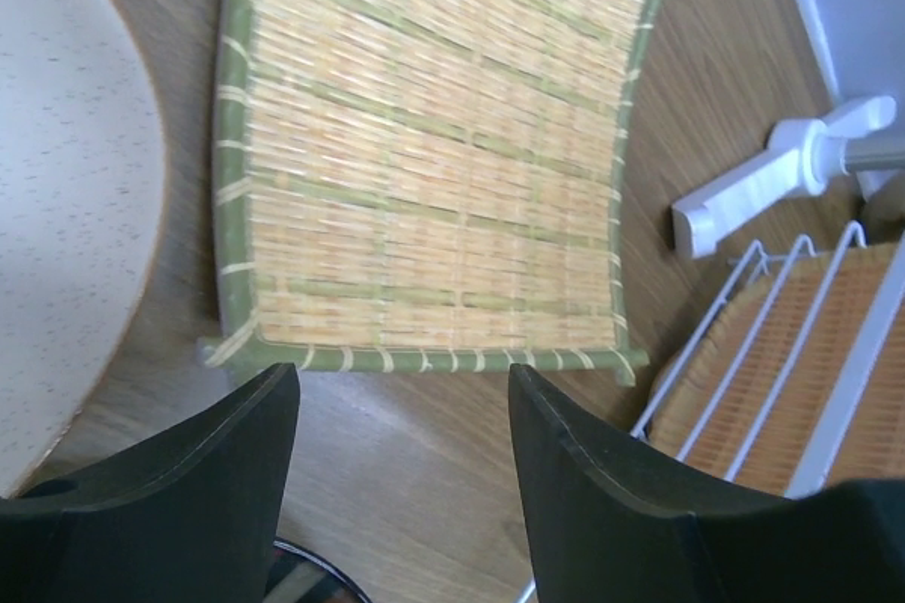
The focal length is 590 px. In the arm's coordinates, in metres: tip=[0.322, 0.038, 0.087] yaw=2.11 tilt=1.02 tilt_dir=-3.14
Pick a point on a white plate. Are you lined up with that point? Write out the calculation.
White plate: pixel (52, 139)
Where the gripper would land, going straight down: (295, 354)
Gap right in the image ≈ -0.066 m
Gap up in the image ≈ 0.061 m
Image right, in the arm's axes = (cos(yaw), sin(yaw)) = (cos(2.11), sin(2.11)) = (-0.513, 0.858)
Image up, in the arm's axes = (-sin(yaw), cos(yaw)) = (-0.858, -0.513)
Move = gap right × image right + gap up × image up = -0.066 × (-0.513, 0.858) + 0.061 × (-0.858, -0.513) = (-0.018, -0.088) m
Goal = tip + move = (0.322, 0.038) + (-0.018, -0.088) = (0.304, -0.050) m
Length of the move = √((-0.018)² + (-0.088)²) = 0.090 m
Lined up (within 0.02 m)? 0.090 ≥ 0.02, so no
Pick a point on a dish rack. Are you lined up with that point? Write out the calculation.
Dish rack: pixel (819, 454)
Where the gripper would land, going straight down: (295, 354)
Gap right in the image ≈ 0.183 m
Gap up in the image ≈ -0.048 m
Image right, in the arm's axes = (cos(yaw), sin(yaw)) = (cos(2.11), sin(2.11)) = (-0.513, 0.858)
Image up, in the arm's axes = (-sin(yaw), cos(yaw)) = (-0.858, -0.513)
Move = gap right × image right + gap up × image up = 0.183 × (-0.513, 0.858) + (-0.048) × (-0.858, -0.513) = (-0.053, 0.182) m
Goal = tip + move = (0.322, 0.038) + (-0.053, 0.182) = (0.269, 0.220) m
Length of the move = √((-0.053)² + 0.182²) = 0.190 m
Lined up (within 0.02 m)? 0.190 ≥ 0.02, so no
